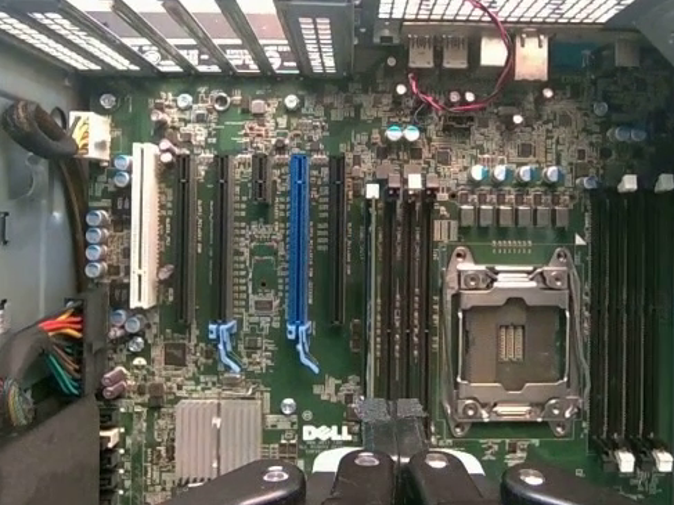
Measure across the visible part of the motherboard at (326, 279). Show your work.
Physical size ≈ 31.8 cm
Edges: (97, 281), (670, 278)
Size in the image = √((670 - 97)² + (281 - 278)²) = 573 px
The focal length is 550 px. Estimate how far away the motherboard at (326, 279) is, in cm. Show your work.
Depth = focal length · physical size / size in the image = 550 · 31.8 / 573 = 30.5 cm
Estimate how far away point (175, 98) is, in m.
0.299
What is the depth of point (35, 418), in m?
0.235
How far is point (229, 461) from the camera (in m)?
0.290
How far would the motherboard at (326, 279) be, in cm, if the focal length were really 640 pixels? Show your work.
Depth = focal length · physical size / size in the image = 640 · 31.8 / 573 = 35.5 cm
